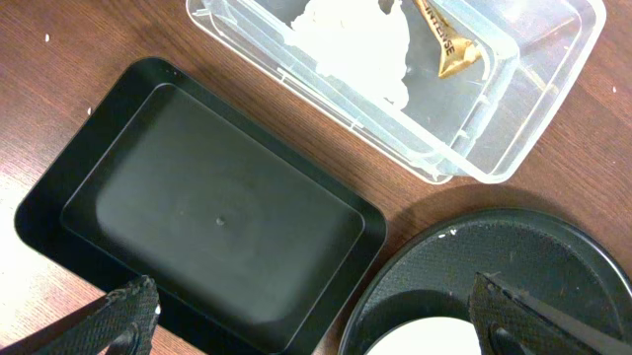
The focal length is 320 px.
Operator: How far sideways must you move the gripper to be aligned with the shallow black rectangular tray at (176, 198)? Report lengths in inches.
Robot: left by 5.3 in
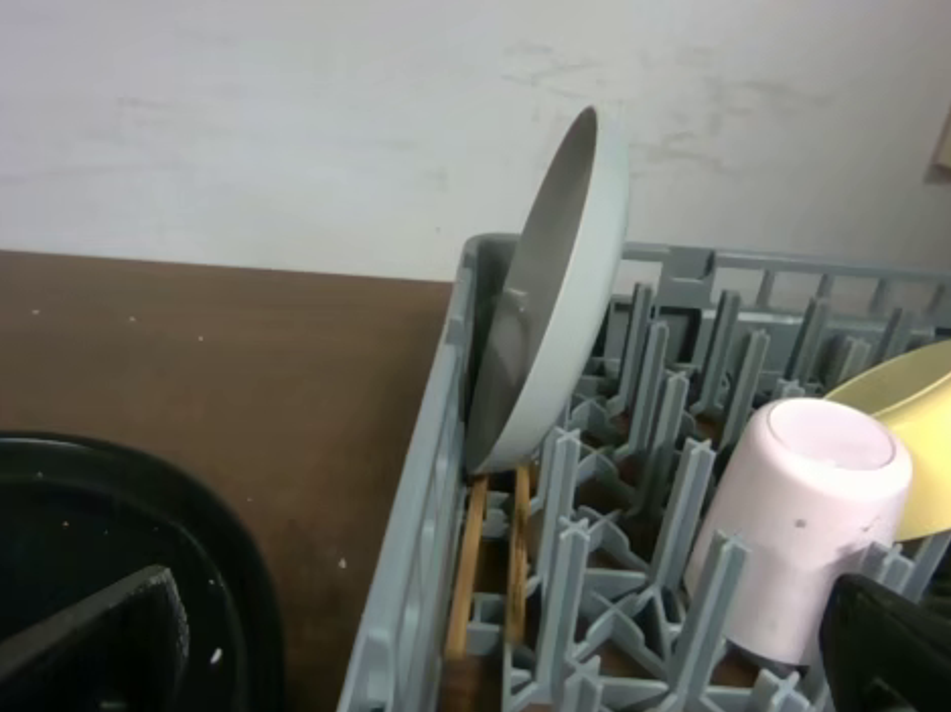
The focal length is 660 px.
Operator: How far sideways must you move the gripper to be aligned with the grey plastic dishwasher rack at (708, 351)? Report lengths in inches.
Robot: right by 5.7 in
